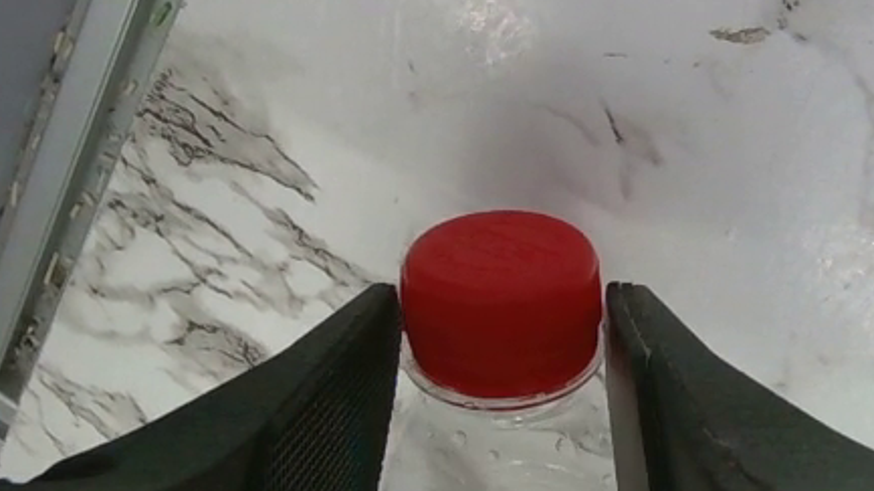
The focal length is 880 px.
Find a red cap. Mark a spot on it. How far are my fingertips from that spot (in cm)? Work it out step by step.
Where the fingertips would meet: at (500, 302), depth ≈ 14.9 cm
Red cap: at (503, 283), depth ≈ 13.3 cm
Forward = object depth - fingertip depth = 13.3 - 14.9 = -1.6 cm
Right of the fingertips ≈ 0.1 cm
Down from the fingertips ≈ -0.5 cm
Straight-line distance = sqrt(forward^2 + right^2 + down^2) = sqrt((-1.6)^2 + 0.1^2 + (-0.5)^2) = 1.7 cm
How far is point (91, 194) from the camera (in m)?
0.227
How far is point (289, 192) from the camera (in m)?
0.182
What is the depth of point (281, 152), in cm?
17.8
